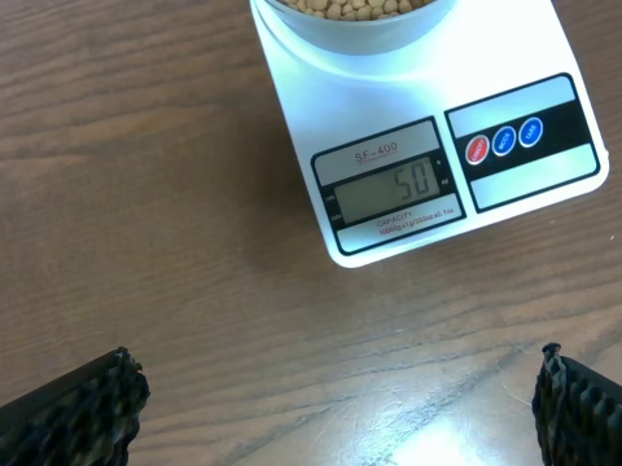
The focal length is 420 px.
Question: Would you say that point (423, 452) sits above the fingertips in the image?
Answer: No

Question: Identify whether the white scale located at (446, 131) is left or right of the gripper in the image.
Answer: right

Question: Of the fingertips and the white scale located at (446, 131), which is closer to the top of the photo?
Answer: The white scale located at (446, 131)

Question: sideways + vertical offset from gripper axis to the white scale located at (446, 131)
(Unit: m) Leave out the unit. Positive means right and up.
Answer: (0.054, 0.025)

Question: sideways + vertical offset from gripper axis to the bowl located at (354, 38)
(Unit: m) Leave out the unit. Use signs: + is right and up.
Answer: (0.006, 0.069)

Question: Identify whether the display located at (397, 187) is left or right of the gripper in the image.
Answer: right

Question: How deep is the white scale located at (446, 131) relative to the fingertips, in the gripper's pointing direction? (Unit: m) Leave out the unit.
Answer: 0.147

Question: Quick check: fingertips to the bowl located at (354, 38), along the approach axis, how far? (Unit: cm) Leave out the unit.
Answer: 13.1

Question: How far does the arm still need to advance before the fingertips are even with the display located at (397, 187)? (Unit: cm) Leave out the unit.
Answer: 13.5

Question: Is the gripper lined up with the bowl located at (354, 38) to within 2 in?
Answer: No

